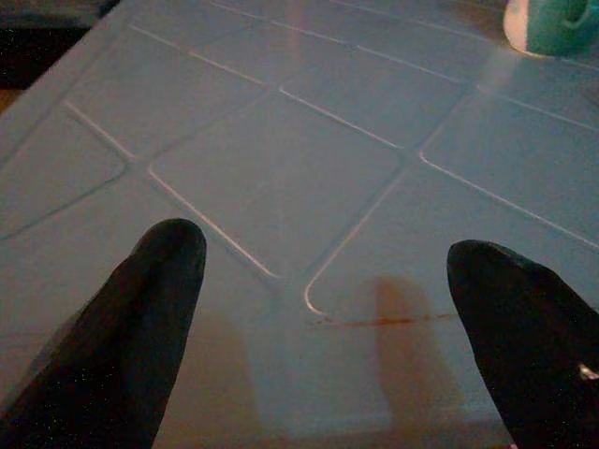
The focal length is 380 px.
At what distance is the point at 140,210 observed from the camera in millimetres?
164

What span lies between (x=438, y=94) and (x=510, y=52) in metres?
0.11

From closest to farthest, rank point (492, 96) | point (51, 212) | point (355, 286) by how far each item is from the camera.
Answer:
point (355, 286), point (51, 212), point (492, 96)

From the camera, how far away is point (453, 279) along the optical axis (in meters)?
0.10

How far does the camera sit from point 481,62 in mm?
292

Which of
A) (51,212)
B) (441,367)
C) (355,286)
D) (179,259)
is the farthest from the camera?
(51,212)

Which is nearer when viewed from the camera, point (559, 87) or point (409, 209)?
point (409, 209)

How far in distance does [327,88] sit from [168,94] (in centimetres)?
10.4

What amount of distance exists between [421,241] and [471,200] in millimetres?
40

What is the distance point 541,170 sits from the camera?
0.627 feet

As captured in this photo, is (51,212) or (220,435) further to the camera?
(51,212)

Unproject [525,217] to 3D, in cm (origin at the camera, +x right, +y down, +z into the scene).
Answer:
(9.8, -0.3, 16.6)

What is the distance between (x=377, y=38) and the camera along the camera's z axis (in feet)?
1.07

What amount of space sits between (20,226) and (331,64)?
22.5 cm

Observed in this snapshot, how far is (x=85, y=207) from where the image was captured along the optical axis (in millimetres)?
165

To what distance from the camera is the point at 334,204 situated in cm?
17.0

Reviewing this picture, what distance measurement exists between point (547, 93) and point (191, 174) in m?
0.24

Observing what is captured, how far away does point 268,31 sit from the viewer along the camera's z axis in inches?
13.30

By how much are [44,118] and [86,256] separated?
12.8 cm

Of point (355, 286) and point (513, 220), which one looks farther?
point (513, 220)

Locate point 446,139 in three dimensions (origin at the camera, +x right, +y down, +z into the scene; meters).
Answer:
(0.080, -0.047, 0.211)

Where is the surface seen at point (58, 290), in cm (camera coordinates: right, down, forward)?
(-8.6, 2.3, 13.3)

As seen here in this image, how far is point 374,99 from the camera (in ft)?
0.80
